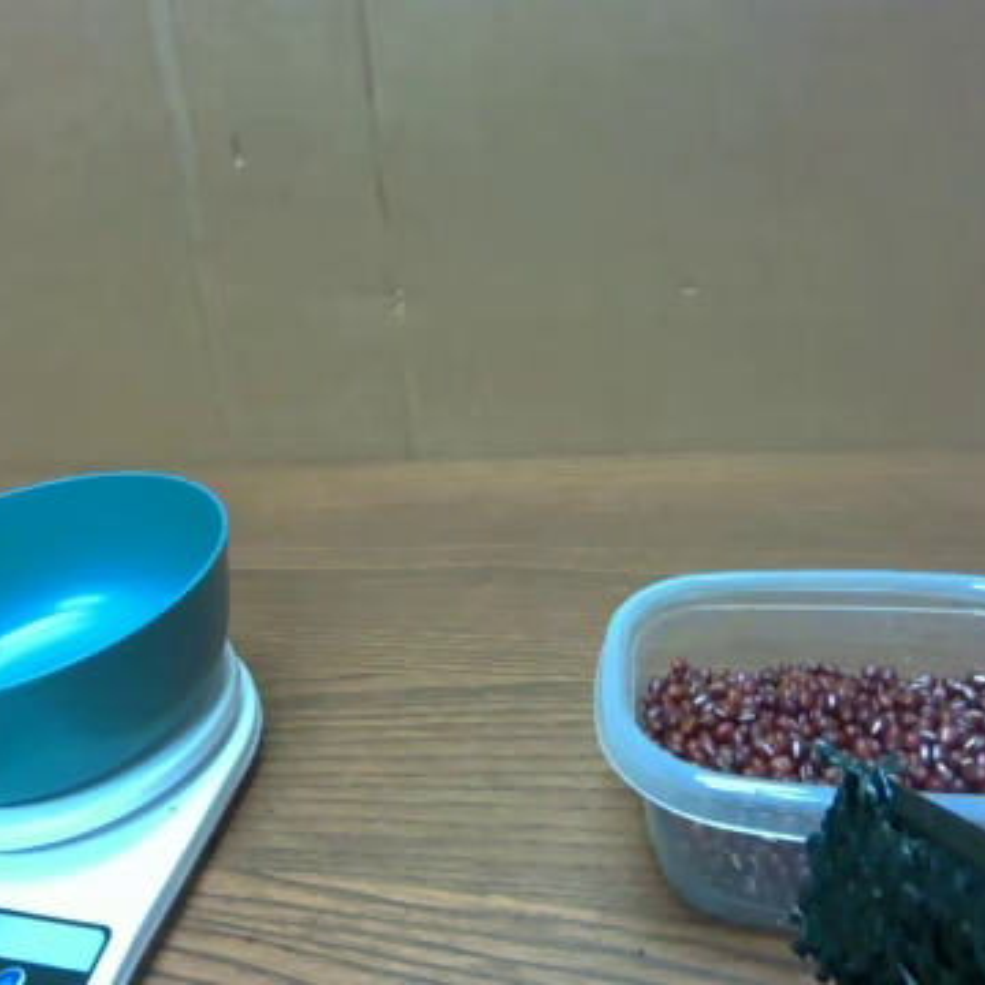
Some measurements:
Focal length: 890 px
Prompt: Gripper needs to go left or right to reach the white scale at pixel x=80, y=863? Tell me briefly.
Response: Left, I think.

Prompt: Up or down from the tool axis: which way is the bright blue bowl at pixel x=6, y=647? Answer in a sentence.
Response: Go down.

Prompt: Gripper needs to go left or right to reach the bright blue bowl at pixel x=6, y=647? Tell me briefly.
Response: Left, I think.

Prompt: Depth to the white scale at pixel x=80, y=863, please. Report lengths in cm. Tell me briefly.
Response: 31.1cm.

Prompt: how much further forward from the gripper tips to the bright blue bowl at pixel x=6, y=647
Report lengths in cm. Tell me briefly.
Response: About 26.6cm.

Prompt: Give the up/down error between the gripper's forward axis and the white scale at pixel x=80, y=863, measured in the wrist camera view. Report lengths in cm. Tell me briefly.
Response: Should be 17.9cm down.

